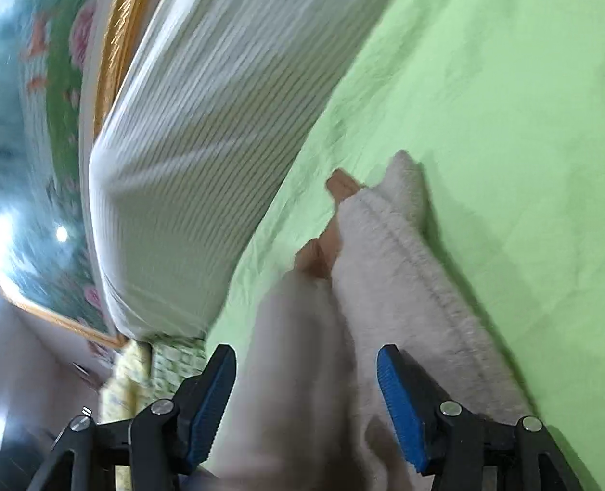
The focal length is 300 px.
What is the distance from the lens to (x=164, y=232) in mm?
476

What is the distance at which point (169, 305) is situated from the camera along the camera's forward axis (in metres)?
0.646

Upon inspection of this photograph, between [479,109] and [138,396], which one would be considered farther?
[138,396]

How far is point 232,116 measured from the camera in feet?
1.116

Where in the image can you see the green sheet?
(549, 125)

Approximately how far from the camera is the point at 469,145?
173mm

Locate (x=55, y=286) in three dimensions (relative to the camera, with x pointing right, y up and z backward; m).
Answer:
(-1.200, -0.160, -1.046)

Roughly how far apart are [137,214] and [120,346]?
1373 mm

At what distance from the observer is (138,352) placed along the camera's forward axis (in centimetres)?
82.4

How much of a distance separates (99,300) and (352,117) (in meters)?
1.305

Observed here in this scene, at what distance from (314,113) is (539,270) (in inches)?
11.81

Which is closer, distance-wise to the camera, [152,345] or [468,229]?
[468,229]

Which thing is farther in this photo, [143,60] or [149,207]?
[149,207]

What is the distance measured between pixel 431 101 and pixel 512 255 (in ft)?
0.477

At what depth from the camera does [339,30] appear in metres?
0.271

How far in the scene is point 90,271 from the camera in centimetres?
95.0

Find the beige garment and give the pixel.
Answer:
[386,294]

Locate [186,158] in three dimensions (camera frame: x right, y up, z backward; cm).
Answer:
(-16.2, 12.5, -37.9)

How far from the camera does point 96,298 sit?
108.3cm
